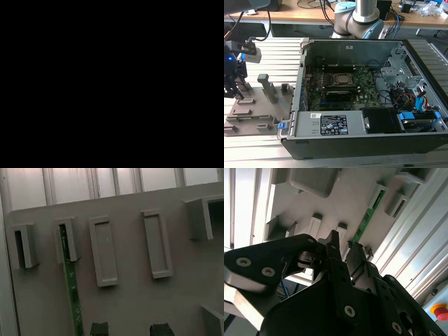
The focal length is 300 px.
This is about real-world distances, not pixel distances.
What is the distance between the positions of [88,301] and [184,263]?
9.1cm

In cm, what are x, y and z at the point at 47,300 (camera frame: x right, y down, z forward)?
(-5.6, 4.1, 26.2)

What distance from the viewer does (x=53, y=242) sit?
0.843 ft

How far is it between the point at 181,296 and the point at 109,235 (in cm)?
8.3

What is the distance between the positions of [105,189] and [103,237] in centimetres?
4.6

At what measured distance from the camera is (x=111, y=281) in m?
0.250

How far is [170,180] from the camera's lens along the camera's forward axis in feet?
0.866

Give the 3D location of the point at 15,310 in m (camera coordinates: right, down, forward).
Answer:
(-0.086, 0.052, 0.268)

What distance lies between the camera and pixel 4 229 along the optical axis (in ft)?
0.865

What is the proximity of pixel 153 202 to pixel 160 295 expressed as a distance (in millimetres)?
82

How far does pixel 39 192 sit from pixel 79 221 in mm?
46

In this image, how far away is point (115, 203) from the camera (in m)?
0.256

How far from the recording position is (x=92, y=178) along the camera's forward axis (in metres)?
0.264

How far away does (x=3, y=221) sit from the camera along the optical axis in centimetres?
26.3

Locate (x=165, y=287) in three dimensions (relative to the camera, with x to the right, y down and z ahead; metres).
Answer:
(0.047, 0.031, 0.264)

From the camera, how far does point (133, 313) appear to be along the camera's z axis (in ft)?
0.867

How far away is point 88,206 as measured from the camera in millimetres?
256

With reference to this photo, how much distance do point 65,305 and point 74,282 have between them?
0.075ft
